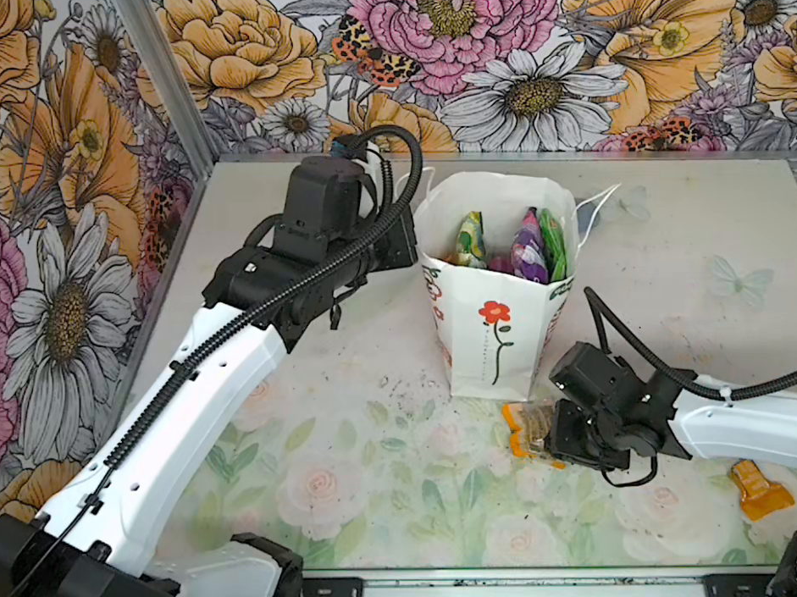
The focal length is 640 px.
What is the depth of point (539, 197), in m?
0.876
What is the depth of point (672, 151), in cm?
128.2
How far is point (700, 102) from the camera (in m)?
1.191
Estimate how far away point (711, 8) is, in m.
1.038
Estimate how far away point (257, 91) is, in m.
1.149
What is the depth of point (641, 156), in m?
1.287
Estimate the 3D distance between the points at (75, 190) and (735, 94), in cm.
107.0
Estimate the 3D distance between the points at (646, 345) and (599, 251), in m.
0.480
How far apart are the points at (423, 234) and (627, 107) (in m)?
0.544
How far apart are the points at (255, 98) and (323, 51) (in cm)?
17.4
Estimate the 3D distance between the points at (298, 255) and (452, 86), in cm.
65.5
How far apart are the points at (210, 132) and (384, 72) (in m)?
0.368
